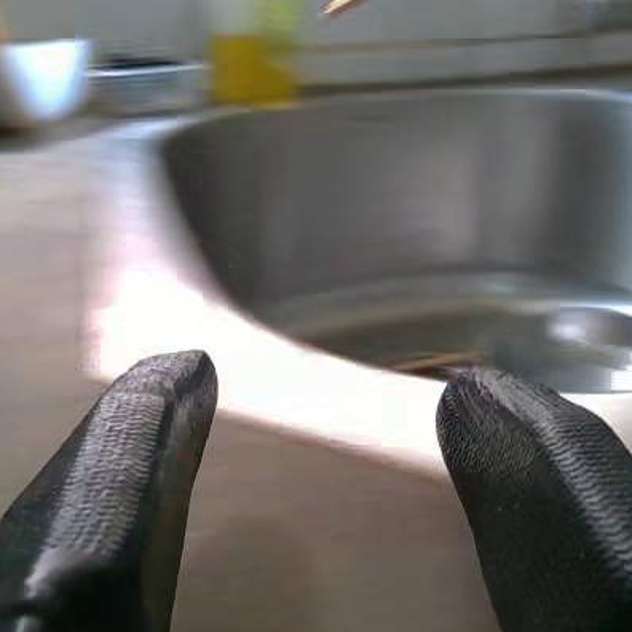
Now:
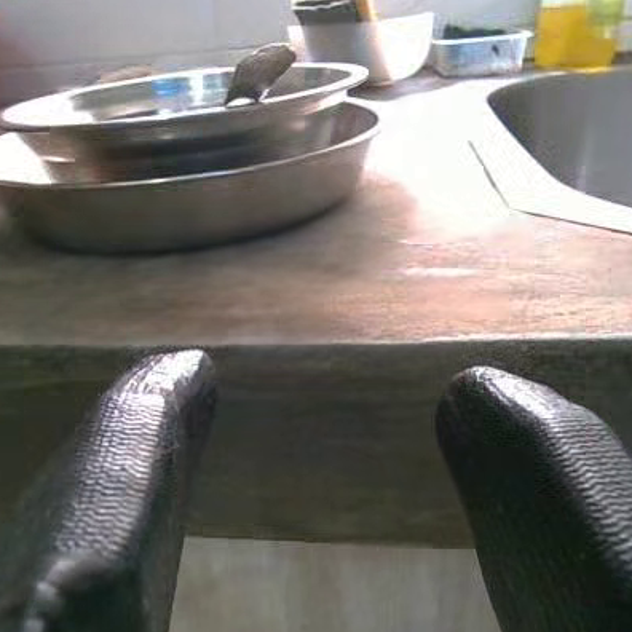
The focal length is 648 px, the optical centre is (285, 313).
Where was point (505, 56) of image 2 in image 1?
[175, 91]
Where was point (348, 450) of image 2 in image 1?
out of view
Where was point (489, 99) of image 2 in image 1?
[157, 144]
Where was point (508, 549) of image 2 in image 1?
on the gripper
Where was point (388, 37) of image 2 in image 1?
[24, 67]
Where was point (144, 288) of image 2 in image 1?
out of view
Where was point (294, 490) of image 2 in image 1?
out of view
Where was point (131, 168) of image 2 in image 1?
out of view
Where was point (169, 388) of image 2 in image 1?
on the gripper
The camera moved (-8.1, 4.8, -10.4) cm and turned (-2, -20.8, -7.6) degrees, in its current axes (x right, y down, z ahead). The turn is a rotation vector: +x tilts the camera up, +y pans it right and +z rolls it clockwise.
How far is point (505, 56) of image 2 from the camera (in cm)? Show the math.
Same point in image 1: (175, 91)
Lens distortion: small
Without the rotation = (175, 91) rotated by (2, 20.8, 7.6) degrees = (445, 65)
Parallax in x = 445 − 505 = -60 px
Pixels from centre = 445 − 285 = 160 px
Depth = (focal length × move right − pixels from centre × move ahead) / parallax = (648 × (-8.1) − 160 × (-10.4)) / (-60) = (-5248.8 − (-1664)) / (-60) = -3584.8 / (-60) = 59.7 cm
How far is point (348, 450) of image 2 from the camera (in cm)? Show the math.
Same point in image 1: out of view, so can't triangulate
Depth ≈ 19.4 cm
